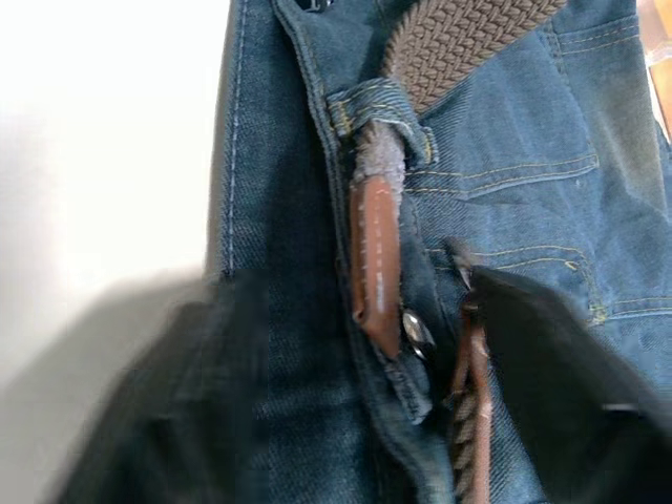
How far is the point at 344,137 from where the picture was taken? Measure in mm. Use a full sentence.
Seen from the camera, the point at 344,137 lies at a depth of 111 millimetres.
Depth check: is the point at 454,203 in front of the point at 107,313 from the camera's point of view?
no
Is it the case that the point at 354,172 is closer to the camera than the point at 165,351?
no
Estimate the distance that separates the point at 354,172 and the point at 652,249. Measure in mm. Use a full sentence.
Measured point to point, the point at 354,172 and the point at 652,249 are 191 millimetres apart.
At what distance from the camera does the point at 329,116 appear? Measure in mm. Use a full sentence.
The point at 329,116 is at a depth of 114 millimetres.
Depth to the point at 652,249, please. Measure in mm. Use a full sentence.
As far as I can tell, the point at 652,249 is 208 millimetres from the camera.
